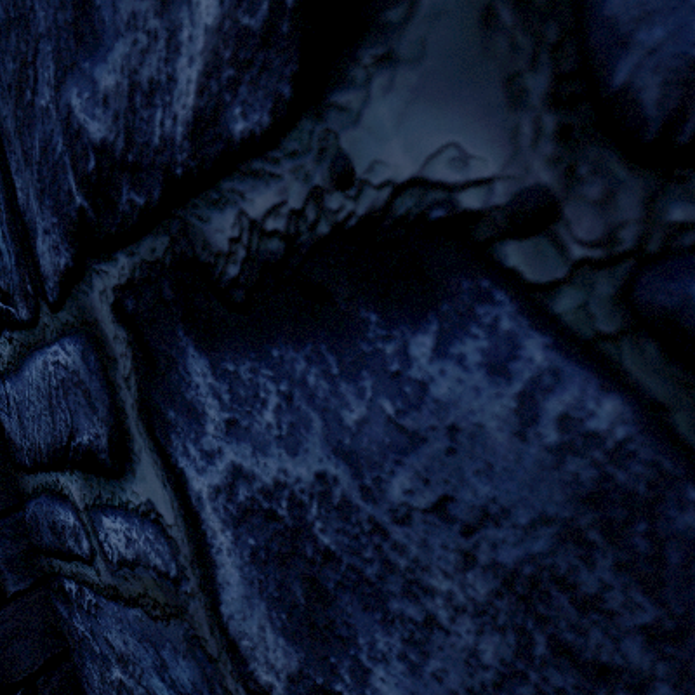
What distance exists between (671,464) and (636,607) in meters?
0.09

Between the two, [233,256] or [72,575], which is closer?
[233,256]

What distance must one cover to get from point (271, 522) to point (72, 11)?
586 millimetres

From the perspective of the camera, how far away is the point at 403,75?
1.07ft

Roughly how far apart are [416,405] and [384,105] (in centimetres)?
20

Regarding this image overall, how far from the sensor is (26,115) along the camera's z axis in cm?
73

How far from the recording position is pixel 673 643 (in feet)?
1.10

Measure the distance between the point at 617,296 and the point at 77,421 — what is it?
0.87 m

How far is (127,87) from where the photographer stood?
21.1 inches

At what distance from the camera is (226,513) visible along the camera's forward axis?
0.64 metres

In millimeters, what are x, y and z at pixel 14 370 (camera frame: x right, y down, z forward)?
(-660, 41, 1106)

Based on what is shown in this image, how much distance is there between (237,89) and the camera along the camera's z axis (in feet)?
1.40

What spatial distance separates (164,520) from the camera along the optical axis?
777 mm

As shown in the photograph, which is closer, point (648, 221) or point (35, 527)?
point (648, 221)

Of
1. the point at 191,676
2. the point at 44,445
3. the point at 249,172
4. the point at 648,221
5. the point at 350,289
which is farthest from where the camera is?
the point at 44,445

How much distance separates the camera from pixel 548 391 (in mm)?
334

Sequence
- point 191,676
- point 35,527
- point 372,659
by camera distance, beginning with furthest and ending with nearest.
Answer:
1. point 35,527
2. point 191,676
3. point 372,659

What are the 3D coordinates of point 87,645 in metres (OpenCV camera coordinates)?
(-0.56, 0.63, 1.26)

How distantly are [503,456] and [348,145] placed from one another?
228 mm

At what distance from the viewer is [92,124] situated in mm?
607

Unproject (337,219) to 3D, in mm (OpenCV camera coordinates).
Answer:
(-7, -94, 396)

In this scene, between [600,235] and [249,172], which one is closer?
[600,235]

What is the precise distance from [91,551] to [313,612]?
66 cm
